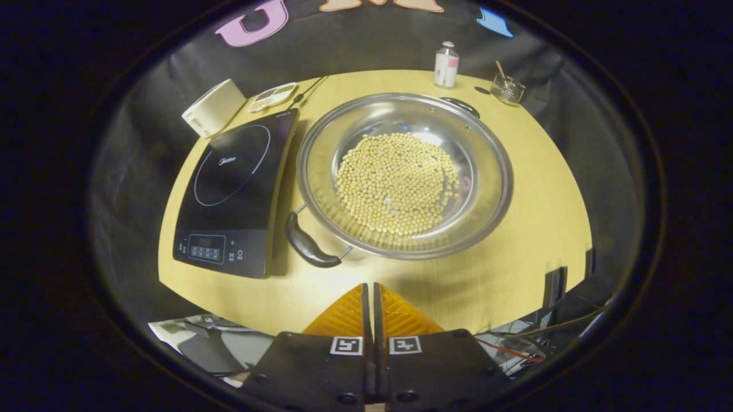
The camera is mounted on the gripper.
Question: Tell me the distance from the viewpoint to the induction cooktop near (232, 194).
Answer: 23.7 centimeters

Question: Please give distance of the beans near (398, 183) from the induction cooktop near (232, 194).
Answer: 26.6 centimeters

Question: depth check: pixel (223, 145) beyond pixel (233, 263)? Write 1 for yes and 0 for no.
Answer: 1

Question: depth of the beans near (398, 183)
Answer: 26.6 centimeters

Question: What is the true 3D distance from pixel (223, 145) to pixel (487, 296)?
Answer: 57.8 centimeters

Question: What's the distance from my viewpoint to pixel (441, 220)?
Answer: 23.2 centimeters

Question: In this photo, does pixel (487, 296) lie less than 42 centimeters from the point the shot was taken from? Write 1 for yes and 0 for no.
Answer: 1

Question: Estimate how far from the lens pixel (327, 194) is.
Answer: 24.6 centimeters

